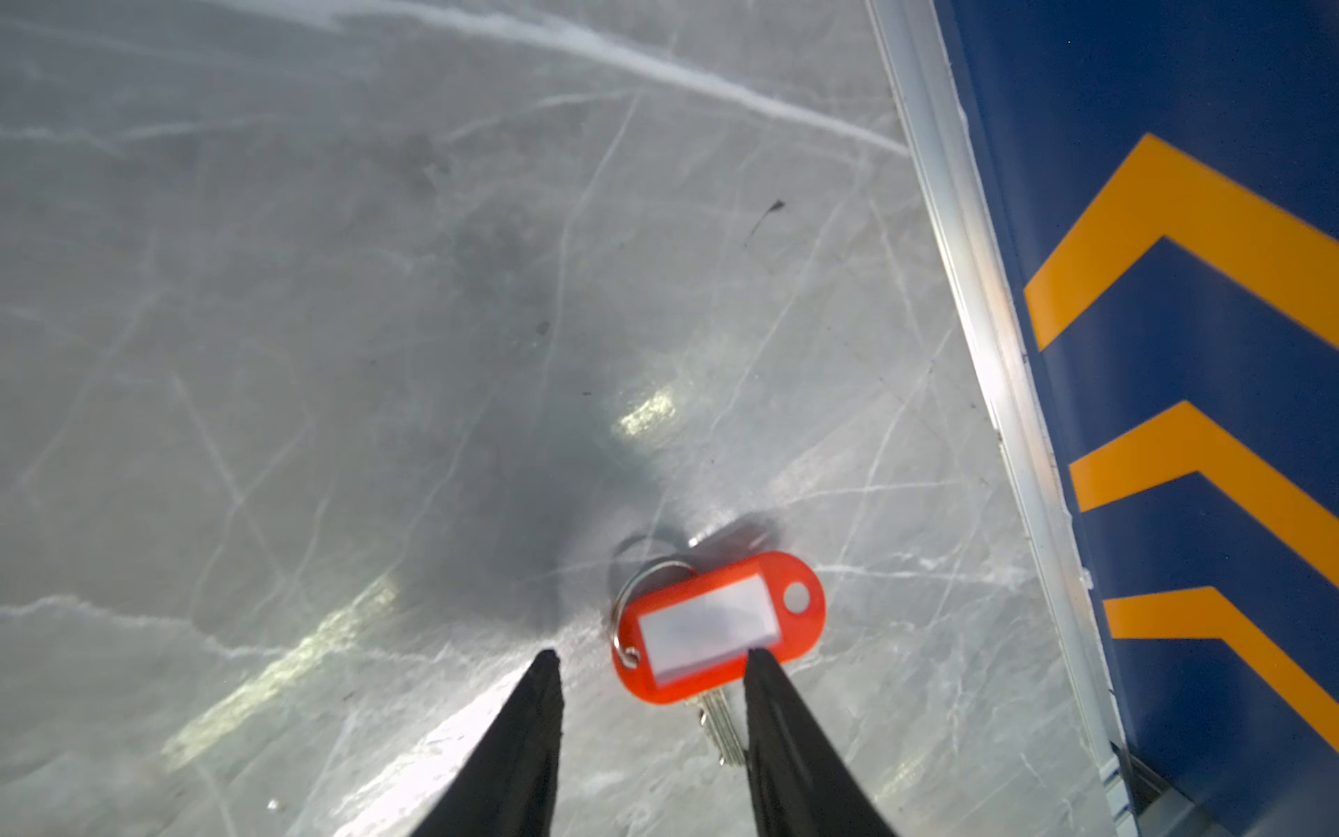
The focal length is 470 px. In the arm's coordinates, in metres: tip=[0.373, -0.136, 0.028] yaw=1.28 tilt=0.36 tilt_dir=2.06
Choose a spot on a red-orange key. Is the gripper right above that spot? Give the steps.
Red-orange key: pixel (717, 626)
Going straight down, the gripper lands at: (636, 636)
Offset right in the picture ~ 0.019 m
Offset up in the picture ~ 0.000 m
Picture right, in the arm's axes = (cos(yaw), sin(yaw)) = (cos(1.28), sin(1.28)) = (0.287, 0.958)
Picture up, in the arm's axes = (-sin(yaw), cos(yaw)) = (-0.958, 0.287)
Move = offset right * picture right + offset up * picture up = 0.019 * (0.287, 0.958) + 0.000 * (-0.958, 0.287) = (0.005, 0.018) m
Target = tip + move = (0.373, -0.136) + (0.005, 0.018) = (0.378, -0.118) m
Length of the move = sqrt(0.005**2 + 0.018**2) = 0.019 m
Lined up (within 0.02 m)? 0.019 < 0.02, so yes
